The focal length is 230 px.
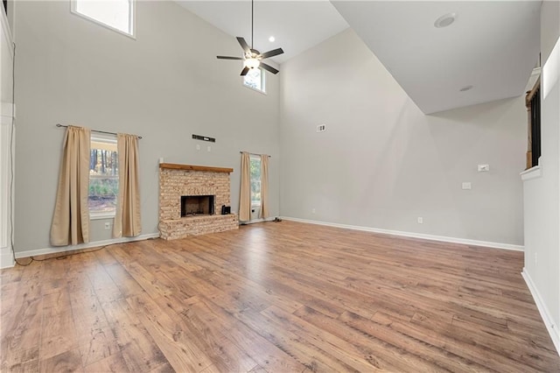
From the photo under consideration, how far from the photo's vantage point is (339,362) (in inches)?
56.1

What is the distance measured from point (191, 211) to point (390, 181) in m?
5.05

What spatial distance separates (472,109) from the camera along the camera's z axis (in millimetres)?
4469

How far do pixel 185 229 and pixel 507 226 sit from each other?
6.32 metres

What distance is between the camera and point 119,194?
15.0ft

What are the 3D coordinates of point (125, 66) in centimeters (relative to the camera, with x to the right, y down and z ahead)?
(-322, -249, 475)

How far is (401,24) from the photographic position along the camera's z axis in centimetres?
233

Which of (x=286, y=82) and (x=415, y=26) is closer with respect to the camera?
(x=415, y=26)

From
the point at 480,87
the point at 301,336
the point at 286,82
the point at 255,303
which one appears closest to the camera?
the point at 301,336

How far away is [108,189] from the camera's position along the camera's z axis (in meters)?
4.54

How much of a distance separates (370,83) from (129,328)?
649cm

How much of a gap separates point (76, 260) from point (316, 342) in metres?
3.86

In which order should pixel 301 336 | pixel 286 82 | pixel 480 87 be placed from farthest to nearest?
pixel 286 82, pixel 480 87, pixel 301 336

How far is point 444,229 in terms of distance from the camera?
15.5 ft

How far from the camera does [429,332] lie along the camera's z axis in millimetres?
1732

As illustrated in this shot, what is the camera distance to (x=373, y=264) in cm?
325

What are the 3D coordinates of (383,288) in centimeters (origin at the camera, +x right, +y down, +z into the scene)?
(113, 111, 249)

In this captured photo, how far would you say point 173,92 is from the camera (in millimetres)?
5426

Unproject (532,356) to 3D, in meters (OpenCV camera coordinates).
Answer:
(1.64, 1.11, 1.48)

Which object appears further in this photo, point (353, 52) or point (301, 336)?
point (353, 52)

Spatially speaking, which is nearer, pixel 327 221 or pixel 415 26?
pixel 415 26

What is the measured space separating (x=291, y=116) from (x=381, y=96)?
294cm

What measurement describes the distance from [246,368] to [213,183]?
5.11 metres
